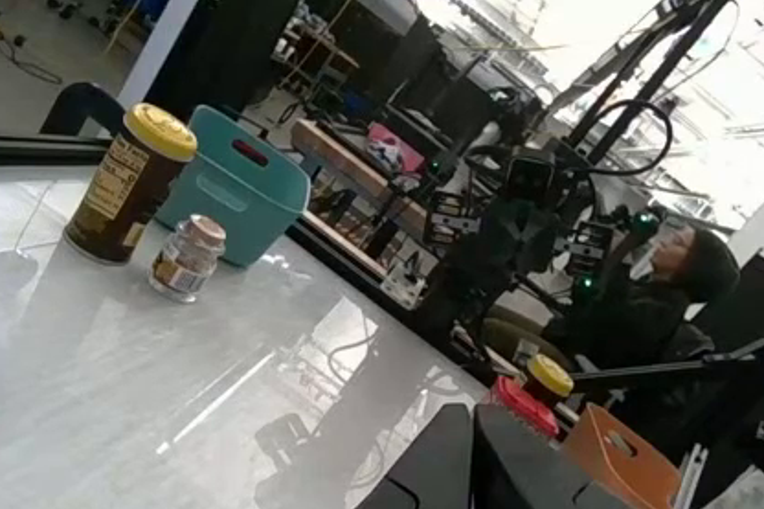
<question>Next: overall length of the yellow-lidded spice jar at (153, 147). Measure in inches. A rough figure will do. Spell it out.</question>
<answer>Five inches.</answer>
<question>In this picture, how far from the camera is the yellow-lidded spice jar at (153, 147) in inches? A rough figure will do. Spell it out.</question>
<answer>Sixteen inches.</answer>
